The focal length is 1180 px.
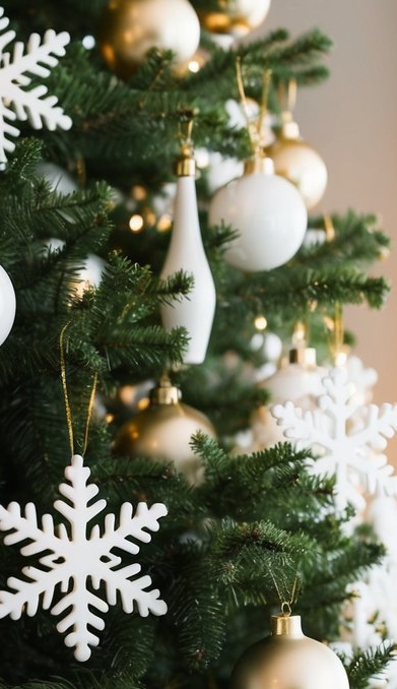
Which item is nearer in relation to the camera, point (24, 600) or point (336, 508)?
point (24, 600)

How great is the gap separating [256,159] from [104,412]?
300mm

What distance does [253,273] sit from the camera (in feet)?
4.09

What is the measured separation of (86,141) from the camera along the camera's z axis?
1160mm

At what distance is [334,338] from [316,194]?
171mm

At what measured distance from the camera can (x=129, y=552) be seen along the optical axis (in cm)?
99

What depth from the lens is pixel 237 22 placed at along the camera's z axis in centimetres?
137

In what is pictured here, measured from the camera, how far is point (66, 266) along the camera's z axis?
37.5 inches

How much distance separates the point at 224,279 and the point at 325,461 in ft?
0.75

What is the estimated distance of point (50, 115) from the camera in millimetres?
1026

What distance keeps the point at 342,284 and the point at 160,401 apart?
22 cm

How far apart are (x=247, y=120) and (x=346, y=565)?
47 centimetres

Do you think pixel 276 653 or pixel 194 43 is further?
pixel 194 43

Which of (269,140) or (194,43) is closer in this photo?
(194,43)

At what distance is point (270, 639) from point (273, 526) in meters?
0.10

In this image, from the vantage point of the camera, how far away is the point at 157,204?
1398mm

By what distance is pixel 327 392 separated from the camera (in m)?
1.10

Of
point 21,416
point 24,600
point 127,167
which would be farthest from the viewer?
point 127,167

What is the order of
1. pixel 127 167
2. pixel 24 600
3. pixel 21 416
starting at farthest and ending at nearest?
pixel 127 167 > pixel 21 416 > pixel 24 600

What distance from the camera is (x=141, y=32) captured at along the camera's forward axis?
116 centimetres

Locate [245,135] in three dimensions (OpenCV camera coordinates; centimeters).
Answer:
(5, -22, 126)

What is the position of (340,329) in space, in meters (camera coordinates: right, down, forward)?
(0.16, -0.02, 1.34)

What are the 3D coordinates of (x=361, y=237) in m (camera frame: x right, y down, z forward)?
(0.19, -0.12, 1.36)
